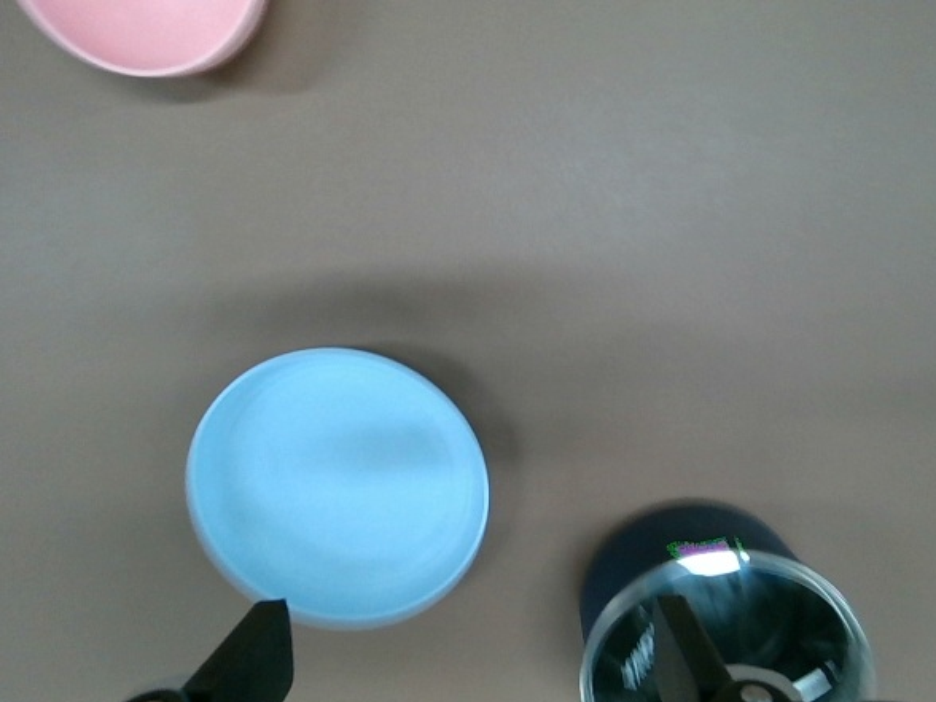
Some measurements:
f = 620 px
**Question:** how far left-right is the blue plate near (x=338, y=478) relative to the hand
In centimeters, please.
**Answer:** From here, 11.0 centimeters left.

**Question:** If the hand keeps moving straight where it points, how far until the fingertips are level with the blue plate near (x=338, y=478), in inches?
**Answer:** Around 10.6 inches forward.

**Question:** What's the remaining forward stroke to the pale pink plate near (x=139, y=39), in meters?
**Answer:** About 0.230 meters.

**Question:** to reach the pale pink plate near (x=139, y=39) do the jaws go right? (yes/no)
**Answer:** No

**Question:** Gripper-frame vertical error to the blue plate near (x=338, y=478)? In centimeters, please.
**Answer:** You'd move 3.8 centimeters down.

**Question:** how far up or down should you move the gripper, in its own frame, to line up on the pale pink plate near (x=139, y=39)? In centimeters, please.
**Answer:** You'd move 24.0 centimeters up.

